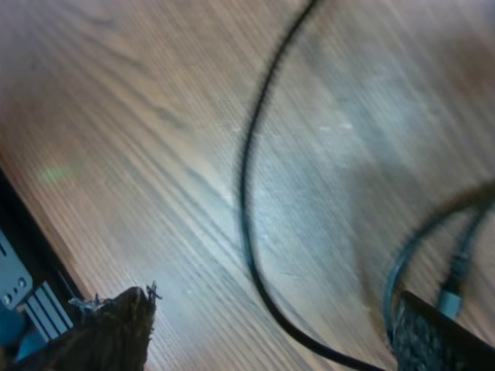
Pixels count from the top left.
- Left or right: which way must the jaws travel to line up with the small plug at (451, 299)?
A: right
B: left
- A: right
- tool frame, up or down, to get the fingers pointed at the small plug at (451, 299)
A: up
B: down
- B: down
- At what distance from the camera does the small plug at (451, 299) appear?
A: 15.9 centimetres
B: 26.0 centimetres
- A: 15.9 centimetres
